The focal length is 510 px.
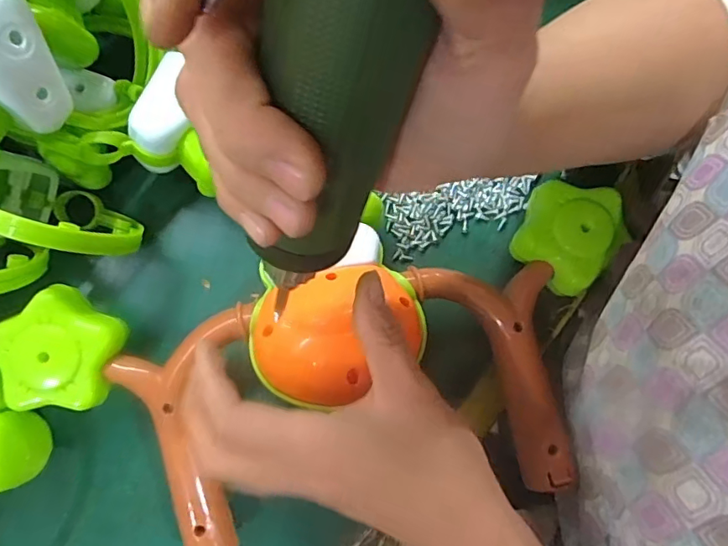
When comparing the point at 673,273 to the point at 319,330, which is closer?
the point at 673,273

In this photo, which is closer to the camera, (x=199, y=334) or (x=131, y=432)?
(x=199, y=334)

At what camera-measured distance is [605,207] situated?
318 mm

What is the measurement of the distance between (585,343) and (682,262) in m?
0.116

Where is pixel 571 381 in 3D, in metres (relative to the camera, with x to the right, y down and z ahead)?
(0.126, 0.066, 0.322)

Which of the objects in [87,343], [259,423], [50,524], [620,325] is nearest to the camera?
[259,423]

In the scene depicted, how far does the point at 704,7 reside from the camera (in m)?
0.245

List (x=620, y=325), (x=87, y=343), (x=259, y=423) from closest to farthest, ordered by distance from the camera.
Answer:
(x=259, y=423) → (x=620, y=325) → (x=87, y=343)

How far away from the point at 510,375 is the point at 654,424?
0.102m

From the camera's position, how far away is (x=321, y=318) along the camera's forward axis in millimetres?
255

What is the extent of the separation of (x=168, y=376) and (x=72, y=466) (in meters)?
0.094

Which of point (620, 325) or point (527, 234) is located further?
point (527, 234)

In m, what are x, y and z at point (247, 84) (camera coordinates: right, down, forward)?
(-0.028, -0.045, 0.121)

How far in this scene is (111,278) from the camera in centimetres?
33.7

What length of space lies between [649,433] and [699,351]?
0.037 meters

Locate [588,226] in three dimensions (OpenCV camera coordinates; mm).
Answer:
(134, -28, 315)

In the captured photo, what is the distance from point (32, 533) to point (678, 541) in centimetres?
33.3

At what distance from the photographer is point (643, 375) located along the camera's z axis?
0.719 feet

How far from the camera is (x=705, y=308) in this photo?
8.01 inches

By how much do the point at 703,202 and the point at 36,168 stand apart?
1.135 ft

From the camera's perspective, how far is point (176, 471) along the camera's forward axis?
282 mm

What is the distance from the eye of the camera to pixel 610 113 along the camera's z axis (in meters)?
0.223

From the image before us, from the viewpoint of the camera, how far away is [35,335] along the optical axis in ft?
0.858
